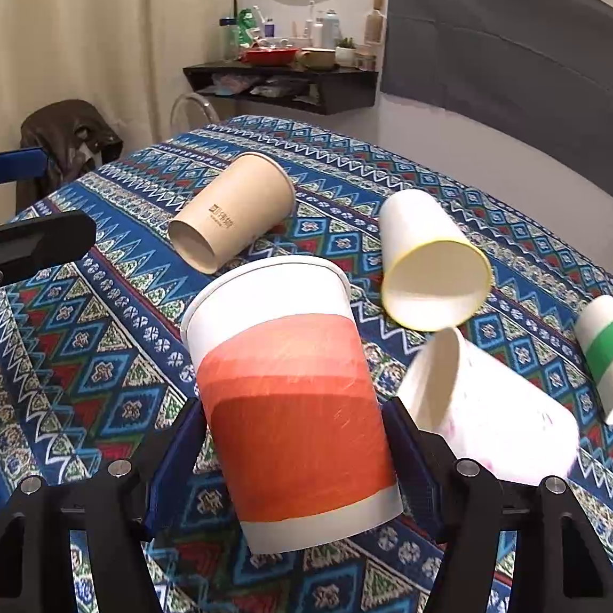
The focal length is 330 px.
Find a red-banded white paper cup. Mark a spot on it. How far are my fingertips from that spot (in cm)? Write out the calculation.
Where the fingertips would meet: pixel (291, 410), depth ≈ 12.9 cm
Red-banded white paper cup: pixel (270, 334), depth ≈ 9.9 cm
Ahead = object depth - fingertip depth = 9.9 - 12.9 = -3.0 cm
Right of the fingertips ≈ -0.7 cm
Down from the fingertips ≈ -3.2 cm
Distance = sqrt(ahead^2 + right^2 + down^2) = sqrt((-3.0)^2 + (-0.7)^2 + (-3.2)^2) = 4.4 cm
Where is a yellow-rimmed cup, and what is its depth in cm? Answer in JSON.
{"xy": [437, 281], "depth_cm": 19.6}
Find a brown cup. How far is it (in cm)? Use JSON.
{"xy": [253, 195], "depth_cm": 22.6}
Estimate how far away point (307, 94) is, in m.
0.88
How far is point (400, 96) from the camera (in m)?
0.87
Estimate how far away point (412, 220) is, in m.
0.19
